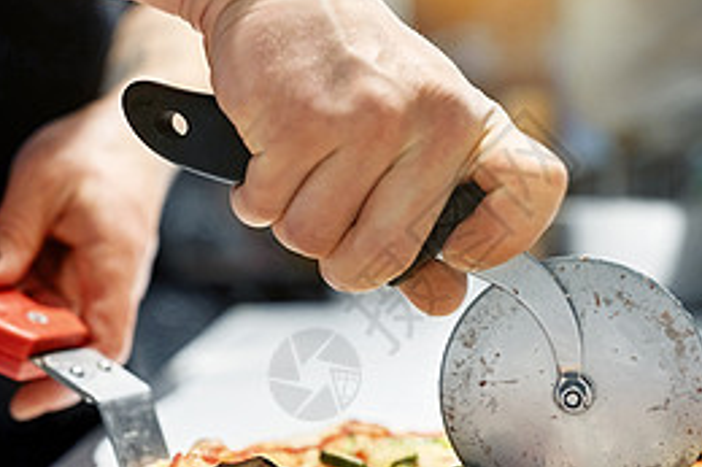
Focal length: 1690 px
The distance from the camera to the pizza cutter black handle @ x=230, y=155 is 59 cm.
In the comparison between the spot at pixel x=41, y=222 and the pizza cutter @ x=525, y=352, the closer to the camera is the pizza cutter @ x=525, y=352.
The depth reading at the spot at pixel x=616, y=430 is 59 cm.
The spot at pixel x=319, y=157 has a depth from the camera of 55 cm.
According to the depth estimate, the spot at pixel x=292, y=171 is 56 cm from the camera.
